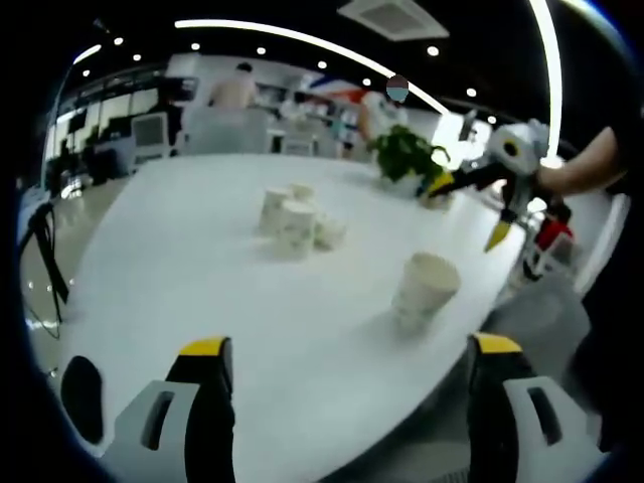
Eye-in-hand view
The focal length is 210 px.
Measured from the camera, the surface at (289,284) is 29.1 centimeters away.
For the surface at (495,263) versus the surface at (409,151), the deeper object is the surface at (409,151).
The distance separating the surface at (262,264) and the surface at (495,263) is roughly 66.0 centimeters.
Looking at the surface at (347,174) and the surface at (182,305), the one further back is the surface at (347,174).
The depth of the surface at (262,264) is 31.2 centimeters.
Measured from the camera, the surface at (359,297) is 30.5 centimeters away.
